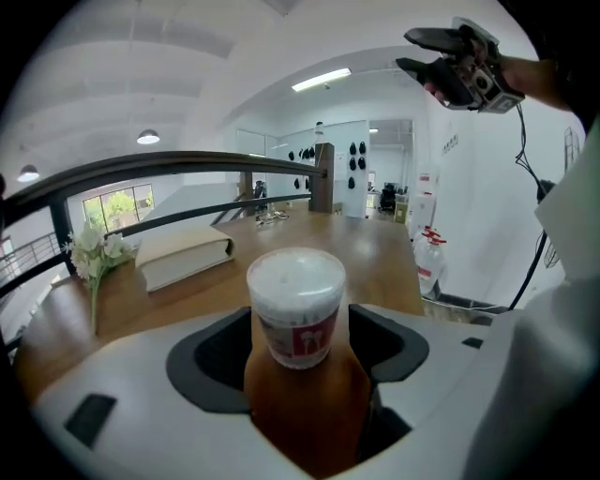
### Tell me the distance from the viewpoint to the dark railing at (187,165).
0.40 m

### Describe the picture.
A fisheye view shows a gripper's dark jaws around a clear cup on a wooden table, with a thick book, white flowers and a railing nearby, and a hand holding another gripping device at the upper right.

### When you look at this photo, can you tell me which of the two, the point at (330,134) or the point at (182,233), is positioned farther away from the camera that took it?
the point at (330,134)

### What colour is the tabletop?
The tabletop is brown.

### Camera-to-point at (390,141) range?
4.38 m

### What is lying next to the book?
A bunch of white flowers with a green stem is next to the book.

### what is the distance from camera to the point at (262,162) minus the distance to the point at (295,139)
-2.55 m

